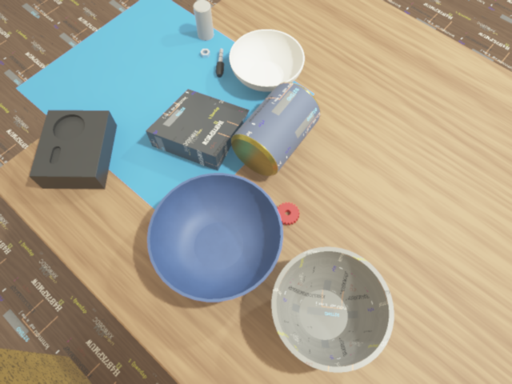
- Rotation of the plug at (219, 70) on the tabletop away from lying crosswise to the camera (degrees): 89
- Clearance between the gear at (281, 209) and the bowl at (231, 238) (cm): 2.3
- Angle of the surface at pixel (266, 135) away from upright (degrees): 78
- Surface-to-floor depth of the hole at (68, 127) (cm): 0.5
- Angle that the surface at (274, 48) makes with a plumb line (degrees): 43
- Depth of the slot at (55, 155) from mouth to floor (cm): 0.4
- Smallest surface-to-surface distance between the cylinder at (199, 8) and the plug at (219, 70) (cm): 3.2
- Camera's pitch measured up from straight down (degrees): 25
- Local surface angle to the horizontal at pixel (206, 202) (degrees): 44
